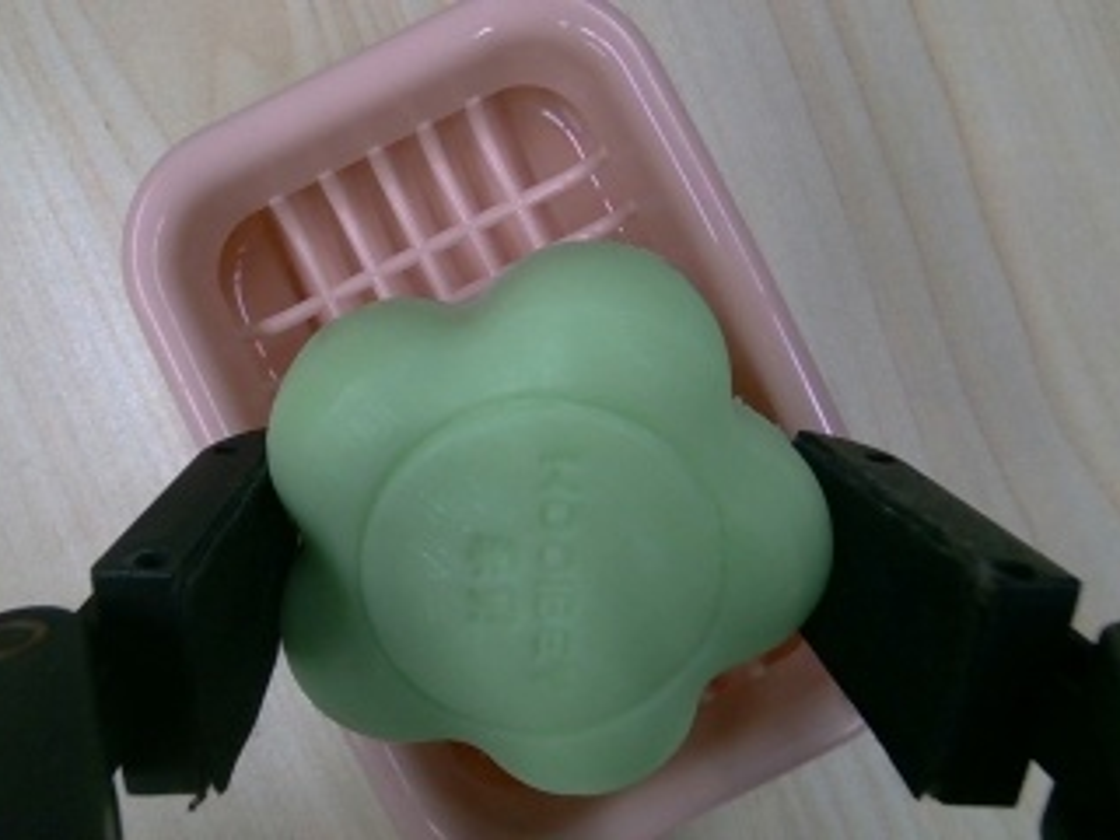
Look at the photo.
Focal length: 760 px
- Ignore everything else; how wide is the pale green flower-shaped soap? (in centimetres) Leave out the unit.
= 5.7
